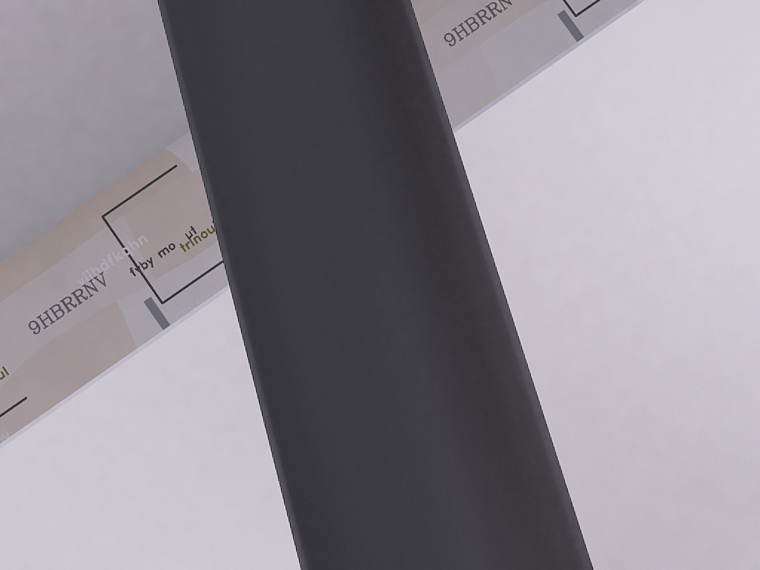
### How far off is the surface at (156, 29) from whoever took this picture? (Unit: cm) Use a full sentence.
Along the camera's viewing axis, the surface at (156, 29) is 110.5 centimetres out.

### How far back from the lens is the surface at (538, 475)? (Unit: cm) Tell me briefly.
The depth of the surface at (538, 475) is 42.9 centimetres.

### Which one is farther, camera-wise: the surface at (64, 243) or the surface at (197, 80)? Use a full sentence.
From the camera's viewpoint, the farther of the surface at (64, 243) and the surface at (197, 80) is the surface at (64, 243).

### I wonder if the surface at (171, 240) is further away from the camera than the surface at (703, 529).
yes

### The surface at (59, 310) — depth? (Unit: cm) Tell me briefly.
The surface at (59, 310) is at a depth of 138.7 centimetres.

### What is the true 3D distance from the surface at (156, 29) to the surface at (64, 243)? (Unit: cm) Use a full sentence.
The actual distance between the surface at (156, 29) and the surface at (64, 243) is close to 33.7 centimetres.

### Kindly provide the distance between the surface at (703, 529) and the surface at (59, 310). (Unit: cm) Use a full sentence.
The direct distance between the surface at (703, 529) and the surface at (59, 310) works out to 84.5 centimetres.

